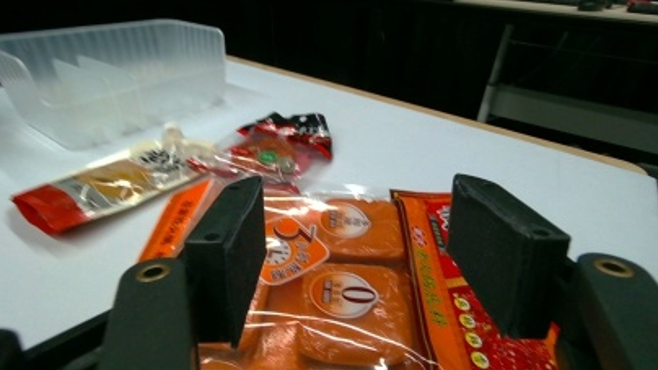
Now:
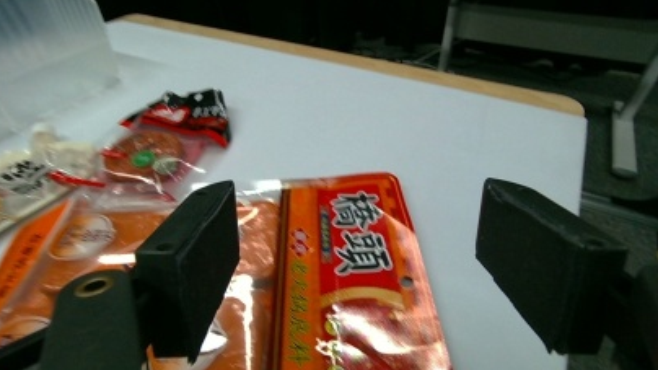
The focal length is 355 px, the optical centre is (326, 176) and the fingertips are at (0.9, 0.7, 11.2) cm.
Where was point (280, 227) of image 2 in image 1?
[402, 223]
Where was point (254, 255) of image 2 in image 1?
[379, 241]
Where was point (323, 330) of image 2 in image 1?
[454, 304]
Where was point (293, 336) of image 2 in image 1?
[430, 305]
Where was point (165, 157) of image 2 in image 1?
[285, 159]
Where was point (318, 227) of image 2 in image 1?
[430, 228]
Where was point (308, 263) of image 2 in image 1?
[429, 252]
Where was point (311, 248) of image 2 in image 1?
[429, 242]
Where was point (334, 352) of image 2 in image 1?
[467, 323]
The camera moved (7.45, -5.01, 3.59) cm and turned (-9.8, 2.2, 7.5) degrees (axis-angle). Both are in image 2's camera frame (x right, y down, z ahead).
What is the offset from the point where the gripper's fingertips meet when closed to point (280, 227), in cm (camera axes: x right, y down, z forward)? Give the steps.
Match in image 1: (402, 223)
Lens distortion: small
Corrected for the turn = (402, 223) rotated by (9.8, -2.2, -7.5) degrees = (389, 153)
Disparity in x = 389 - 280 = 109 px
Pixels from centre = 389 - 326 = 63 px
Depth = (focal length × move right - pixels from centre × move ahead) / disparity = (355 × 7.45 - 63 × 3.59) / 109 = (2644.75 - 226.17) / 109 = 2418.58 / 109 = 22.2 cm
Right of the camera = (x - centre x) × depth / focal length = (280 - 326) × 22.2 / 355 = -2.9 cm
Down from the camera = (y - centre y) × depth / focal length = (227 - 176) × 22.2 / 355 = 3.2 cm
From the fingertips = (right, down, depth) - fingertips = (-2.9, 3.2, 22.2) - (0.9, 0.7, 11.2) = (-3.8, 2.5, 11.0) cm
Is that point where the fingertips would close? no
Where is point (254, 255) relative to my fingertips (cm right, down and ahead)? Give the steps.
Match in image 1: (379, 241)
Lens distortion: small
Corrected for the turn = (379, 241) rotated by (9.8, -2.2, -7.5) degrees = (368, 173)
Disparity in x = 368 - 254 = 114 px
Pixels from centre = 368 - 326 = 42 px
Depth = (focal length × move right - pixels from centre × move ahead) / disparity = (355 × 7.45 - 42 × 3.59) / 114 = (2644.75 - 150.78) / 114 = 2493.97 / 114 = 21.9 cm
Right of the camera = (x - centre x) × depth / focal length = (254 - 326) × 21.9 / 355 = -4.4 cm
Down from the camera = (y - centre y) × depth / focal length = (255 - 176) × 21.9 / 355 = 4.9 cm
From the fingertips = (right, down, depth) - fingertips = (-4.4, 4.9, 21.9) - (0.9, 0.7, 11.2) = (-5.3, 4.2, 10.7) cm
Is that point where the fingertips would close? no
